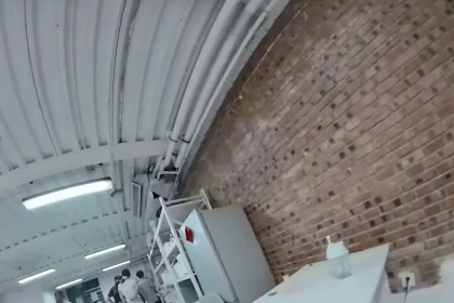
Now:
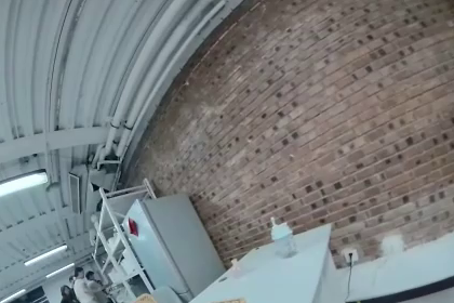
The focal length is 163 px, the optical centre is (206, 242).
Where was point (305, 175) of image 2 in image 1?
[363, 190]
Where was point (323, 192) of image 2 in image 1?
[382, 208]
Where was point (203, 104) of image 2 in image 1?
[258, 117]
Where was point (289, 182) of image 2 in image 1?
[347, 197]
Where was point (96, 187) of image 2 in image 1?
[156, 195]
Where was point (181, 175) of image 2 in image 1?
[236, 187]
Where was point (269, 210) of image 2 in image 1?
[325, 225]
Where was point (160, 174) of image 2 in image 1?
[216, 185]
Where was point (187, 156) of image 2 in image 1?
[243, 168]
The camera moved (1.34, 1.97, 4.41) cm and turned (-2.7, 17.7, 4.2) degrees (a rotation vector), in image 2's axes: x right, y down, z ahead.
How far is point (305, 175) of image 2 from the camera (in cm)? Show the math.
Match in image 1: (363, 190)
Lens distortion: too large to triangulate
Estimated depth ≈ 93.6 cm
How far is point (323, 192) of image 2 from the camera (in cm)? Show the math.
Match in image 1: (382, 208)
Lens distortion: too large to triangulate
Estimated depth ≈ 89.8 cm
